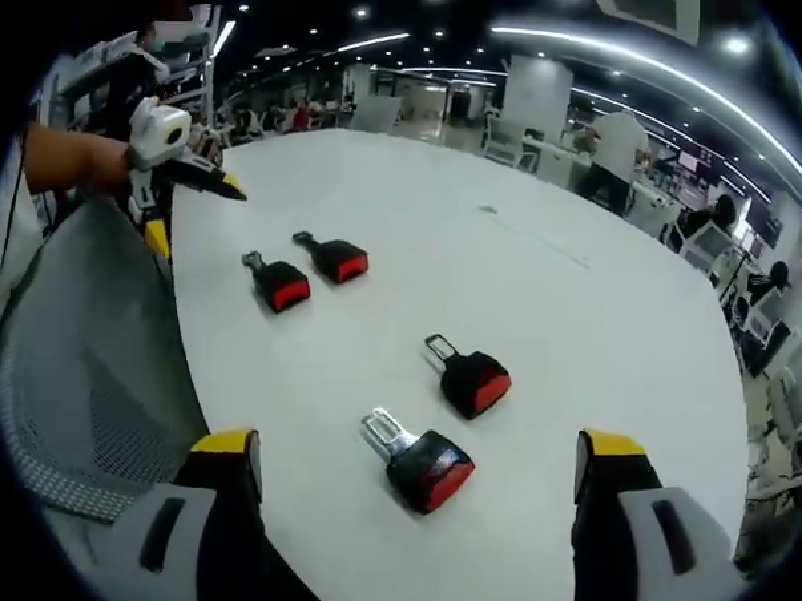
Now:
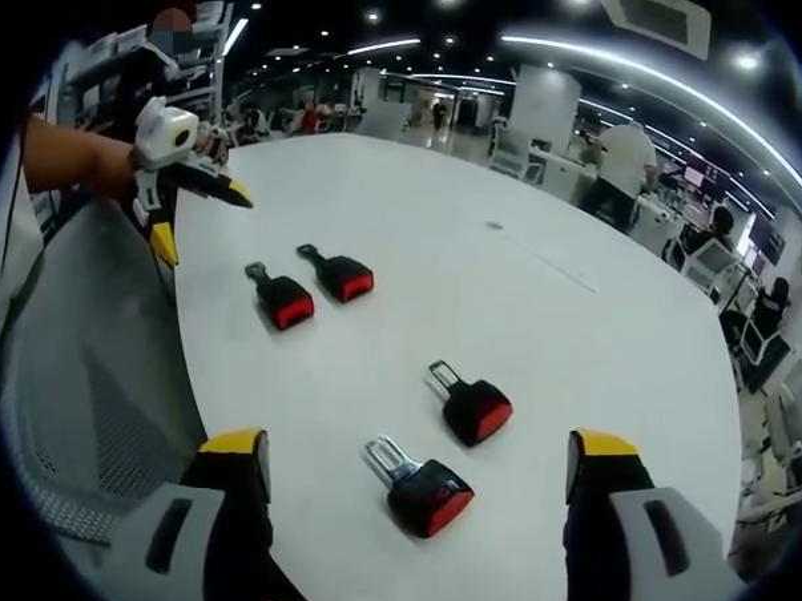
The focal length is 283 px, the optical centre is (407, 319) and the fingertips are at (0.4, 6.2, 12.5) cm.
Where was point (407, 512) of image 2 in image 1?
[406, 487]
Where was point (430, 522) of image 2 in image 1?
[429, 496]
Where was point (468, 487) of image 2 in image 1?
[469, 458]
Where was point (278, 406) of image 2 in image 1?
[274, 385]
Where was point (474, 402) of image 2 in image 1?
[471, 373]
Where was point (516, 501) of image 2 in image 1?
[518, 474]
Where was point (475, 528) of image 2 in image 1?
[476, 501]
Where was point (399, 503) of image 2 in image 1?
[398, 477]
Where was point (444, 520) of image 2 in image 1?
[444, 494]
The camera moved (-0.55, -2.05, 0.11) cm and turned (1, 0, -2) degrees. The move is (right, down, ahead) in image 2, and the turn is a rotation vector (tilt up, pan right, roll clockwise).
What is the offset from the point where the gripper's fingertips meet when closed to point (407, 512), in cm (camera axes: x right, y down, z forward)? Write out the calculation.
Match in image 1: (406, 487)
Lens distortion: too large to triangulate
Estimated depth ~ 17.0 cm
Right of the camera ~ 0.0 cm
Down from the camera ~ 14.0 cm
From the fingertips = (right, down, depth) - fingertips = (0.0, 14.0, 17.0) - (0.4, 6.2, 12.5) = (-0.4, 7.8, 4.5) cm
Between the fingers? no
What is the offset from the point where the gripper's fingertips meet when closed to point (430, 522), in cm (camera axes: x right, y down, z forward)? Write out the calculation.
Match in image 1: (429, 496)
Lens distortion: too large to triangulate
Estimated depth ~ 16.2 cm
Right of the camera ~ 1.6 cm
Down from the camera ~ 14.3 cm
From the fingertips = (right, down, depth) - fingertips = (1.6, 14.3, 16.2) - (0.4, 6.2, 12.5) = (1.2, 8.1, 3.7) cm
Between the fingers? no
